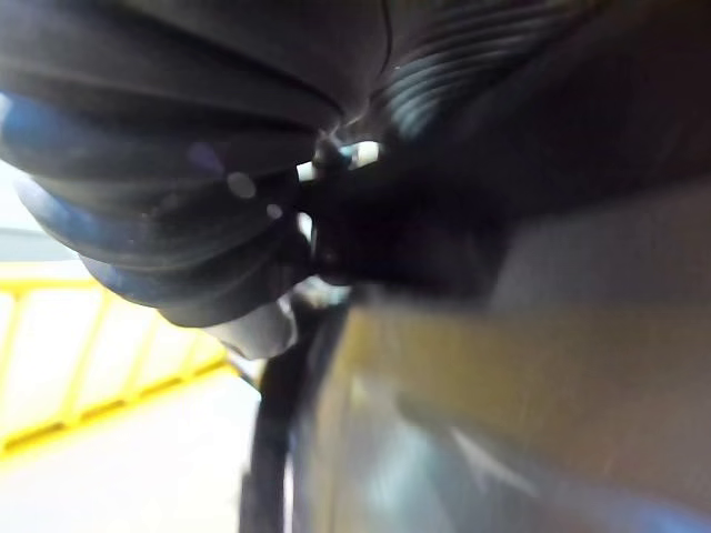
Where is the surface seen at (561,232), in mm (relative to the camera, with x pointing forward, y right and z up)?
(70, 44, 10)

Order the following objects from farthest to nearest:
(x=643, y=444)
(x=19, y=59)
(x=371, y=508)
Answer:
(x=371, y=508) > (x=643, y=444) > (x=19, y=59)

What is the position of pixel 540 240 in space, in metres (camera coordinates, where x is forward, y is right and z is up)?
(0.074, 0.043, 0.009)

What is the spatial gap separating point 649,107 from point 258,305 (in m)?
0.09

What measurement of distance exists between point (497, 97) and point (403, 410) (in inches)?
3.37

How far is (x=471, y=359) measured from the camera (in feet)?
0.28

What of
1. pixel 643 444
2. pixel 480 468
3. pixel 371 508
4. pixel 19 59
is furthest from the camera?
pixel 371 508

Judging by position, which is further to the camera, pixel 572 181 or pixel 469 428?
pixel 469 428

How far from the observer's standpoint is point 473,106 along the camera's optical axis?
63 millimetres

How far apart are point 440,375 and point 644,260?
0.173ft

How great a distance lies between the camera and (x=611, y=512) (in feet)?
0.21

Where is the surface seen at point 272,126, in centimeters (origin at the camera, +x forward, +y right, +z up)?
(6.1, -1.4, 2.8)

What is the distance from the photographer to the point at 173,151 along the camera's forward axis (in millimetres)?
52

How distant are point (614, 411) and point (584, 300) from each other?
0.02 meters

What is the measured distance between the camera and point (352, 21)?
0.165 feet

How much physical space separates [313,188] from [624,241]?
71mm

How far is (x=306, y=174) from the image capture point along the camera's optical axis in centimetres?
10.4

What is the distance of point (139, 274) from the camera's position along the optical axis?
70 mm

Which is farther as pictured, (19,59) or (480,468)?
(480,468)

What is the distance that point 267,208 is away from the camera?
6.5cm

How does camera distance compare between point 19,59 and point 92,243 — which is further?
point 92,243

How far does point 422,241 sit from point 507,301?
2.6 centimetres

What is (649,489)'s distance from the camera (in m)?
0.06
